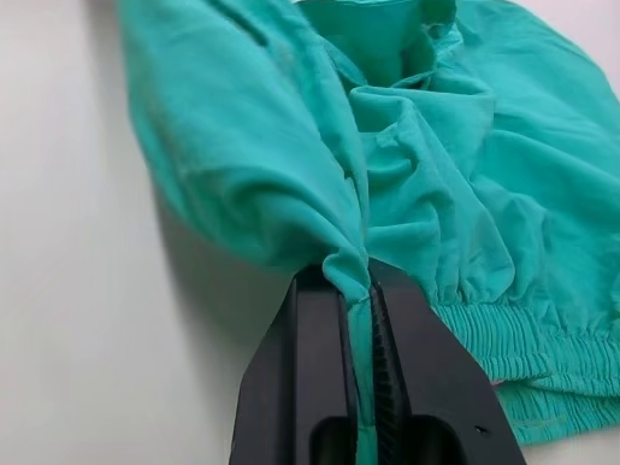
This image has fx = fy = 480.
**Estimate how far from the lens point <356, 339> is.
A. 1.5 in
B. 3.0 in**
B

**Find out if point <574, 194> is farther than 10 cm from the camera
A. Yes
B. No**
A

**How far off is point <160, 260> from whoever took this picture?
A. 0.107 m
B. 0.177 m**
B

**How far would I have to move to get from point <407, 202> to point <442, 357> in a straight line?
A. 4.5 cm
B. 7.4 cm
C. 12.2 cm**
B

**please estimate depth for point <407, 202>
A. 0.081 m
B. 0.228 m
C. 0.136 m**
C

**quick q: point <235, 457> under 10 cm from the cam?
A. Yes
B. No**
A

